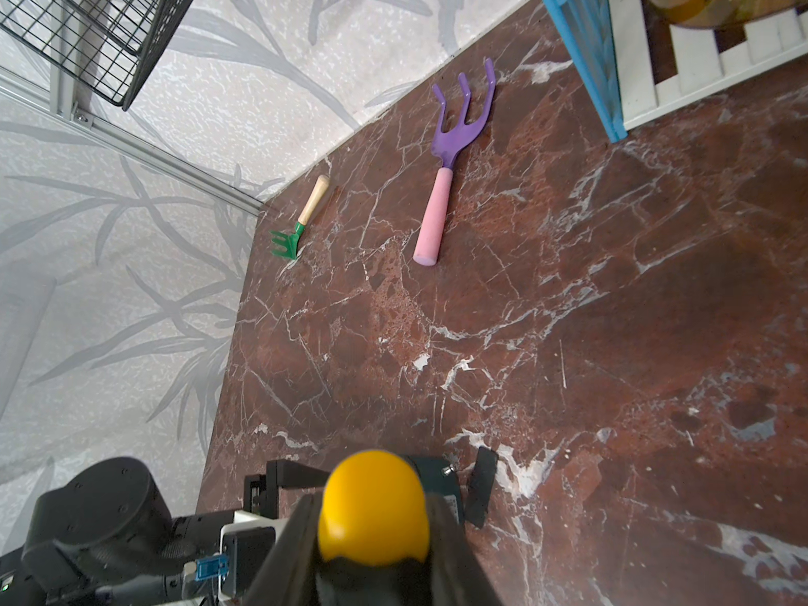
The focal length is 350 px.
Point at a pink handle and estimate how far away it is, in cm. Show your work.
Location: (433, 223)
Edges: (423, 265), (447, 167)
Size in the image = sqrt((447 - 423)**2 + (265 - 167)**2) = 101 px
True size ~ 10.7 cm
Depth = focal length * true size / size in the image = 350 * 10.7 / 101 = 37.1 cm
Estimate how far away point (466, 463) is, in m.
0.300
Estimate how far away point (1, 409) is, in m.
0.582
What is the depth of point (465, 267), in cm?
35.2
